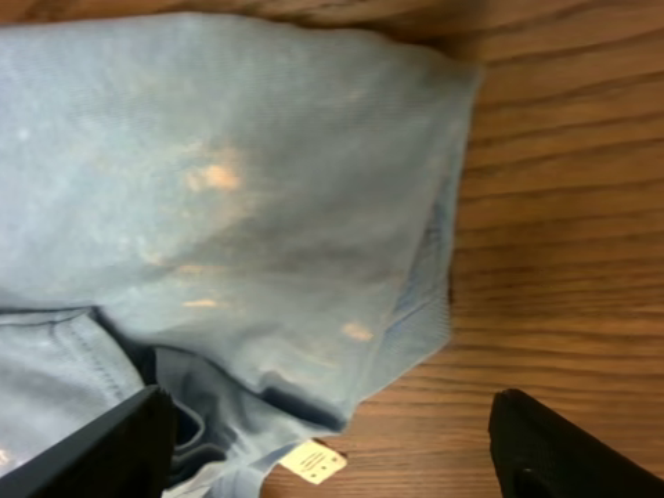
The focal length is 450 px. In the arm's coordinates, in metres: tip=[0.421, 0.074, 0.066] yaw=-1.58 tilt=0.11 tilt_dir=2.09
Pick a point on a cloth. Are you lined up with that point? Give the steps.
Cloth: at (198, 180)
Going straight down, the gripper lands at: (350, 260)
Gap right in the image ≈ -0.048 m
Gap up in the image ≈ 0.028 m
Image right, in the arm's axes = (cos(yaw), sin(yaw)) = (cos(-1.58), sin(-1.58)) = (-0.009, -1.000)
Image up, in the arm's axes = (-sin(yaw), cos(yaw)) = (1.000, -0.009)
Move = gap right * image right + gap up * image up = -0.048 * (-0.009, -1.000) + 0.028 * (1.000, -0.009) = (0.028, 0.048) m
Goal = tip + move = (0.421, 0.074) + (0.028, 0.048) = (0.449, 0.122) m
Distance to move = sqrt(0.028^2 + 0.048^2) = 0.056 m
Lined up (within 0.02 m)? 0.056 >= 0.02, so no
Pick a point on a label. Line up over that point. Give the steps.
Label: at (311, 461)
Going straight down, the gripper lands at: (350, 260)
Gap right in the image ≈ -0.016 m
Gap up in the image ≈ -0.111 m
Image right, in the arm's axes = (cos(yaw), sin(yaw)) = (cos(-1.58), sin(-1.58)) = (-0.009, -1.000)
Image up, in the arm's axes = (-sin(yaw), cos(yaw)) = (1.000, -0.009)
Move = gap right * image right + gap up * image up = -0.016 * (-0.009, -1.000) + (-0.111) * (1.000, -0.009) = (-0.111, 0.017) m
Goal = tip + move = (0.421, 0.074) + (-0.111, 0.017) = (0.310, 0.091) m
Distance to move = sqrt((-0.111)^2 + 0.017^2) = 0.112 m
Lined up before the move (within 0.02 m)? 0.112 >= 0.02, so no
